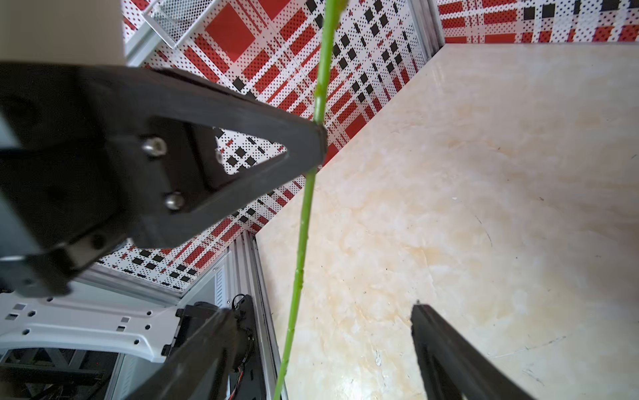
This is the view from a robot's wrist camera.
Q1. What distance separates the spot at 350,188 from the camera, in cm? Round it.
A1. The depth is 51 cm.

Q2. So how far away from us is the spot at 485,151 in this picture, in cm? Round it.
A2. The camera is 37 cm from the spot at 485,151.

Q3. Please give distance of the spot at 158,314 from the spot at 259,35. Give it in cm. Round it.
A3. Looks like 52 cm.

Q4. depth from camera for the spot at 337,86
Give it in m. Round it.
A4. It's roughly 0.60 m from the lens.

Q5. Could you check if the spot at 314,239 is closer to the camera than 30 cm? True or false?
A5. False

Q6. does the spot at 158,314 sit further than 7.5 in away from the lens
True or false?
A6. True

